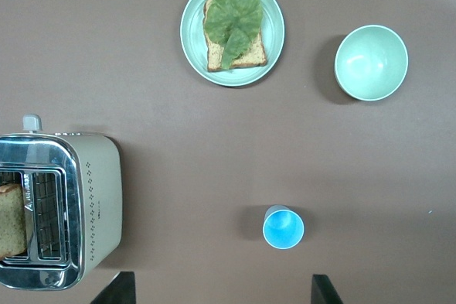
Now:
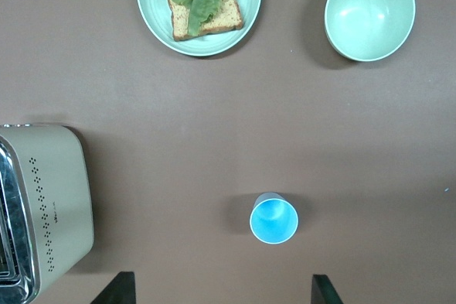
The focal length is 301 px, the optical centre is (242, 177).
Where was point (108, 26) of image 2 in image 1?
[152, 55]
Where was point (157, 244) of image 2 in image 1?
[176, 245]
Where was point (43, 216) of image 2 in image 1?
[91, 212]
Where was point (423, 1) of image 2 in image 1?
[414, 54]
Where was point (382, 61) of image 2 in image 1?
[380, 101]
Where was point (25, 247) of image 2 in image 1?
[76, 237]
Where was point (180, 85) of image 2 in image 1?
[209, 108]
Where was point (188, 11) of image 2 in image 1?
[222, 49]
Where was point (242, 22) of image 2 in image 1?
[266, 60]
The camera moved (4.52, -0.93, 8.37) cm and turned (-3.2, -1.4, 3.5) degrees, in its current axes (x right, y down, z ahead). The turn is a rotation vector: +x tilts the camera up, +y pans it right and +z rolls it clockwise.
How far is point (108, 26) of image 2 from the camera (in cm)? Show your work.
Same point in image 1: (152, 55)
Lens distortion: small
With the camera's turn undone = (152, 55) rotated by (3.2, 1.4, -3.5) degrees = (150, 42)
Disparity in x = 150 − 108 = 42 px
Pixels from centre = 150 − 242 = -92 px
Depth = (focal length × move right − pixels from centre × move ahead) ÷ disparity = (301 × 4.52 − (-92) × 8.37) ÷ 42 = (1360.52 − (-770.04)) ÷ 42 = 2130.56 ÷ 42 = 50.7 cm
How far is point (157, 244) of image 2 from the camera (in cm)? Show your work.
Same point in image 1: (176, 245)
Lens distortion: small
With the camera's turn undone = (176, 245) rotated by (3.2, 1.4, -3.5) degrees = (188, 231)
Disparity in x = 188 − 157 = 31 px
Pixels from centre = 188 − 242 = -54 px
Depth = (focal length × move right − pixels from centre × move ahead) ÷ disparity = (301 × 4.52 − (-54) × 8.37) ÷ 31 = (1360.52 − (-451.98)) ÷ 31 = 1812.5 ÷ 31 = 58.5 cm
